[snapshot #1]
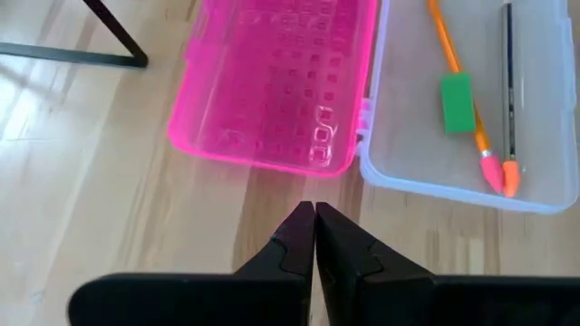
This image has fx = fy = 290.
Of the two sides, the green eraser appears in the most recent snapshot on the right.
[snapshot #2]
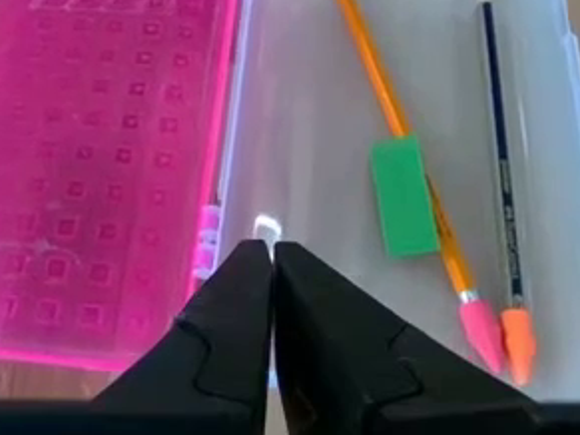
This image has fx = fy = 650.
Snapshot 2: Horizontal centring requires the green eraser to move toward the left.
